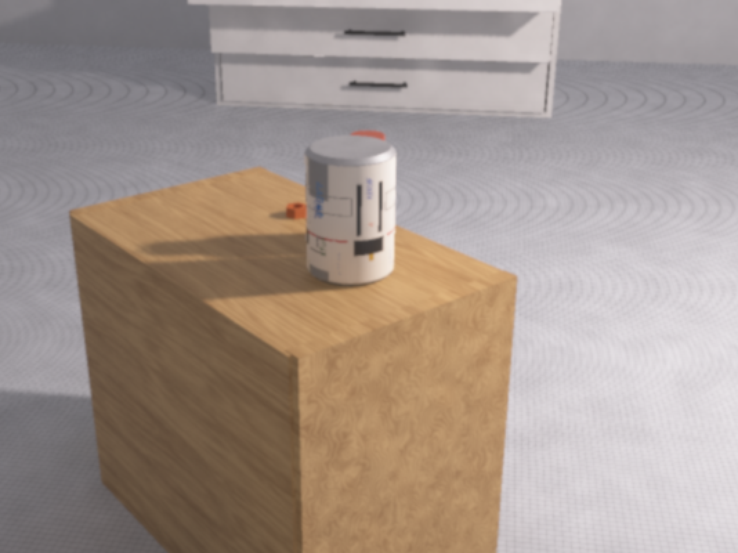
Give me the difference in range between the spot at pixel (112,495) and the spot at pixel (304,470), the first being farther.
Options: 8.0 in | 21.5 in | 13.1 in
13.1 in
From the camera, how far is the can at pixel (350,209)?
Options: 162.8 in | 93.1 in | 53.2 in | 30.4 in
30.4 in
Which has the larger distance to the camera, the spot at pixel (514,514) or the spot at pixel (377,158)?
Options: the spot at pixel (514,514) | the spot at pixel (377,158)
the spot at pixel (514,514)
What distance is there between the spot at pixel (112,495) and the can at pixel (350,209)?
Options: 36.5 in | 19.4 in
19.4 in
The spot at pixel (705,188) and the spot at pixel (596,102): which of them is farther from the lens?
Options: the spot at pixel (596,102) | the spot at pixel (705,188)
the spot at pixel (596,102)
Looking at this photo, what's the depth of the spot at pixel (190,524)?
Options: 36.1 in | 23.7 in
36.1 in
